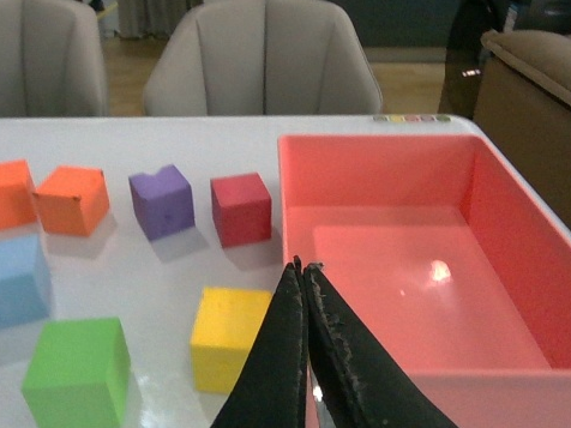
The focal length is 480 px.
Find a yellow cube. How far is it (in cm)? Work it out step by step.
Pixel: (229, 333)
Edges: (207, 392), (239, 289)
Apparent span = sqrt((239 - 207)^2 + (392 - 289)^2) = 108 px
Actual span ≈ 8.8 cm
Distance from the camera = focal length * actual span / apparent span = 480 * 8.8 / 108 = 39.1 cm
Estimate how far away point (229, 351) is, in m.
0.37
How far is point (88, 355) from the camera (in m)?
0.36
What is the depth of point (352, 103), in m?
0.96
